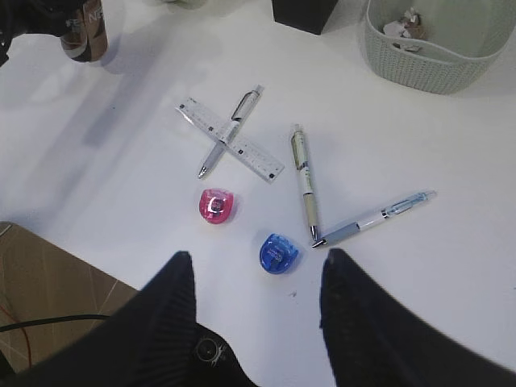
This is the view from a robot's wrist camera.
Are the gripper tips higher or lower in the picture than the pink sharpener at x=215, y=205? lower
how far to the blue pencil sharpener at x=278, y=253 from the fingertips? 12.5 inches
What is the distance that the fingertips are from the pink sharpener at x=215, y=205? 13.6 inches
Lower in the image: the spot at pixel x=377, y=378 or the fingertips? the spot at pixel x=377, y=378
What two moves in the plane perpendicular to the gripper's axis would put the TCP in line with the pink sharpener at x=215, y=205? left: 1.6 inches and down: 5.8 inches
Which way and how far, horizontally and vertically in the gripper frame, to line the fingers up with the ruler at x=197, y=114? left: 2.7 inches and down: 2.6 inches
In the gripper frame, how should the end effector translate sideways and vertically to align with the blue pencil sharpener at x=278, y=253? right: 1.1 inches and down: 7.1 inches
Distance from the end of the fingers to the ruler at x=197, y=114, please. 16.4 inches
